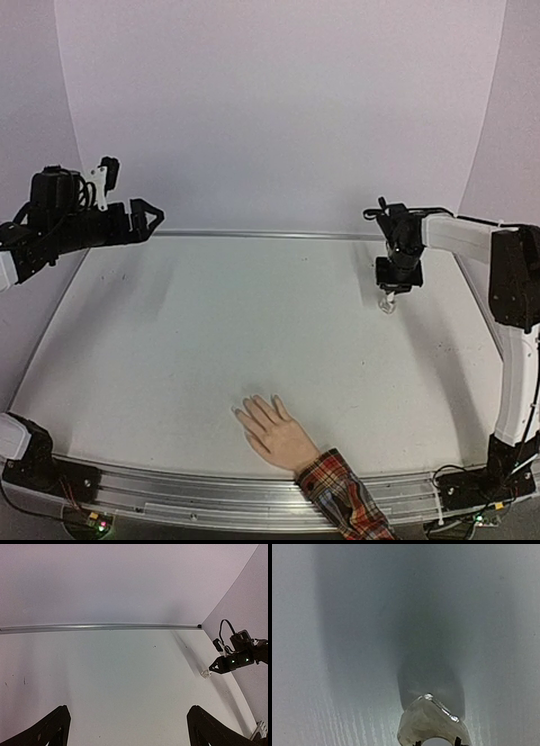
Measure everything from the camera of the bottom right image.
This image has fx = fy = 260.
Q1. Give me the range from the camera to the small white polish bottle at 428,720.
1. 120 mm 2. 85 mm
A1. 1

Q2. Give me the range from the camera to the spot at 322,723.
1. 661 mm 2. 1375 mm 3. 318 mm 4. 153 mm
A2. 4

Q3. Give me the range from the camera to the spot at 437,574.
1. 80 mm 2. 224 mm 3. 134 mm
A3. 3

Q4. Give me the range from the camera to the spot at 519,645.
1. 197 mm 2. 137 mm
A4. 2

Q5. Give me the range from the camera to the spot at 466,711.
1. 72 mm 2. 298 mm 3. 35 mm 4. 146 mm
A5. 4

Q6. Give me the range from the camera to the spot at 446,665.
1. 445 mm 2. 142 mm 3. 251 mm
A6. 2

